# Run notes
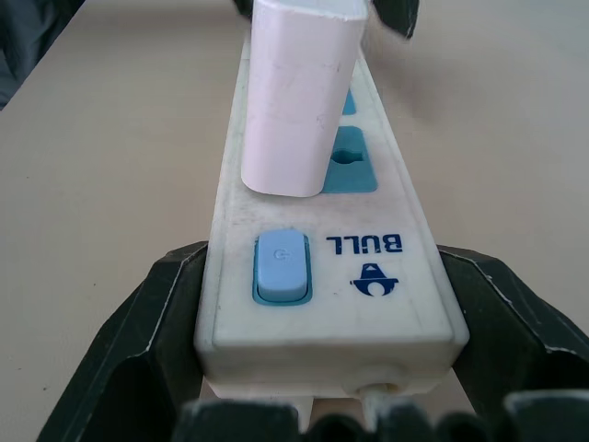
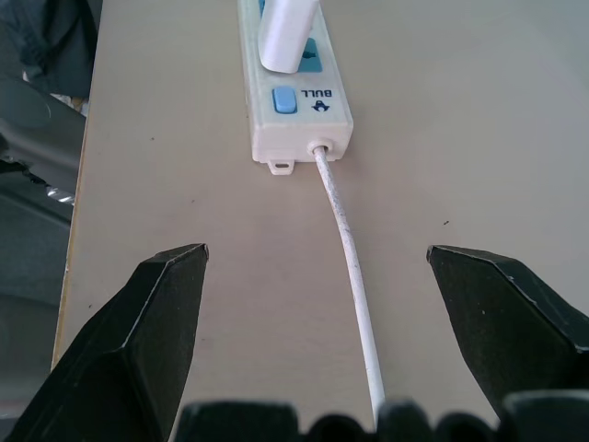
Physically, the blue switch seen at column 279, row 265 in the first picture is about 18 mm in length.
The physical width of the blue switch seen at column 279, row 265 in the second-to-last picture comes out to 12 mm.
